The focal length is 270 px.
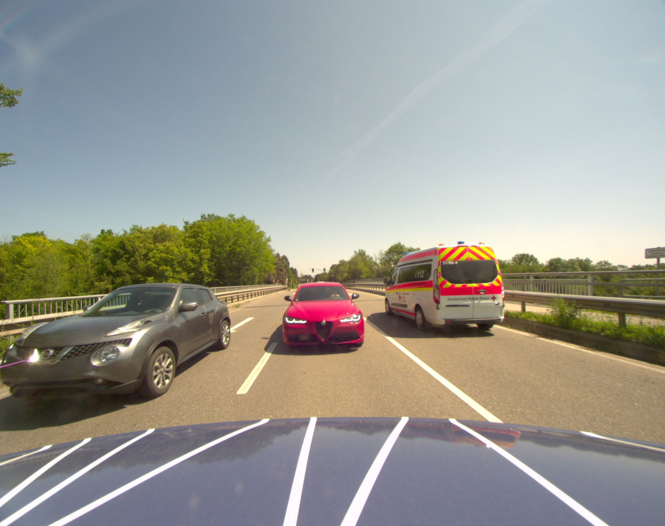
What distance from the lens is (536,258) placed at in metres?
70.8

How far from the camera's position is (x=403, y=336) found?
748cm

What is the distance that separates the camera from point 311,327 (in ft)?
17.5

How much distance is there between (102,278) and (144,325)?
44869mm

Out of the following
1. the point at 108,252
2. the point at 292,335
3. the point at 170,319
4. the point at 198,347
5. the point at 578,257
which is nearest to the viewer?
the point at 170,319

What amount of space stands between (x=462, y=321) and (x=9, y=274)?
6605 cm

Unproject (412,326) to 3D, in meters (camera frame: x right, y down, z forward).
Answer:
(2.58, 2.10, 8.93)

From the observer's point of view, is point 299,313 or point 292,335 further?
point 299,313

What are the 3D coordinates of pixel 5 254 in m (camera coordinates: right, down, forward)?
(-53.22, -1.45, 40.49)

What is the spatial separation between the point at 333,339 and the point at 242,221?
53.4m

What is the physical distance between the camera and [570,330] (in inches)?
257

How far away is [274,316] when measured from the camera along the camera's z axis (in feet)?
39.6

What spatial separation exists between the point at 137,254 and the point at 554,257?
3828 inches

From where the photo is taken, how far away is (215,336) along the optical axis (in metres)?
5.45

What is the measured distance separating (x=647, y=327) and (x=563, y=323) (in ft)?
4.91

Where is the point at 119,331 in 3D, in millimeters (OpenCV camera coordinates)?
(-2937, 940, 3460)

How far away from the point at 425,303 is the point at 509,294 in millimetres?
1943

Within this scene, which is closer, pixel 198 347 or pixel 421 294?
pixel 198 347

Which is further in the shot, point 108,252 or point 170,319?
point 108,252

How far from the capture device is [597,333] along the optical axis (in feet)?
20.5

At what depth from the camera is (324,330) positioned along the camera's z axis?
5.11 meters

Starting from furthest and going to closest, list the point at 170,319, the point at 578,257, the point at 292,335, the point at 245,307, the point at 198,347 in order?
1. the point at 578,257
2. the point at 245,307
3. the point at 292,335
4. the point at 198,347
5. the point at 170,319

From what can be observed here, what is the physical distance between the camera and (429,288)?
6977mm
